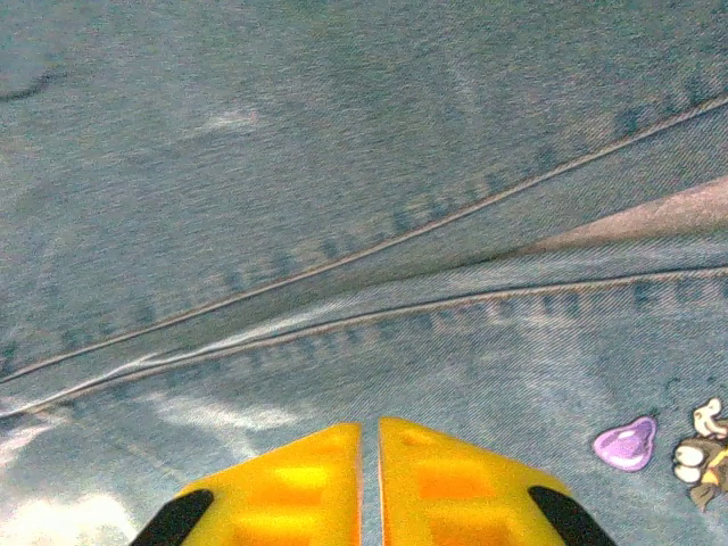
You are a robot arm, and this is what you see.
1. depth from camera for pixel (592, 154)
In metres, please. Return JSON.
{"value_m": 0.156}
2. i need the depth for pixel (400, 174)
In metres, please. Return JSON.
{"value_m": 0.170}
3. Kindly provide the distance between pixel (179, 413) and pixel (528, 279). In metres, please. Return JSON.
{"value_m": 0.171}
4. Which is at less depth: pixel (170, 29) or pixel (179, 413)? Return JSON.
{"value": "pixel (170, 29)"}
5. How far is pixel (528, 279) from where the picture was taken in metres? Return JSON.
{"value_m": 0.169}
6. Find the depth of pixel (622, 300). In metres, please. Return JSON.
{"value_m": 0.165}
